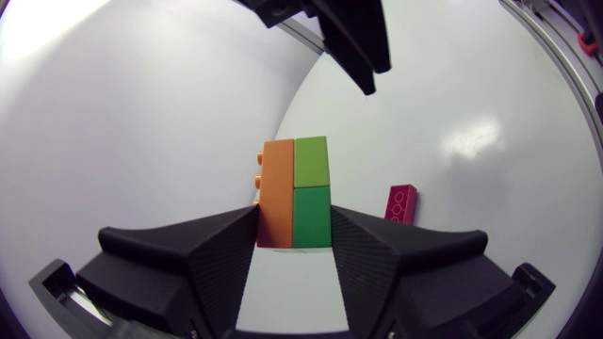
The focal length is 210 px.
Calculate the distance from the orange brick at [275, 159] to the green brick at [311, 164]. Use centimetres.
2.0 cm

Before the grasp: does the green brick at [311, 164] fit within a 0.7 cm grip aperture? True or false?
false

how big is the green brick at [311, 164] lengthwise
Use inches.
1.1 in

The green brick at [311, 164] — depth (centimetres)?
11.2 cm

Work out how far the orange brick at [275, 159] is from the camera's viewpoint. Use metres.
0.116 m

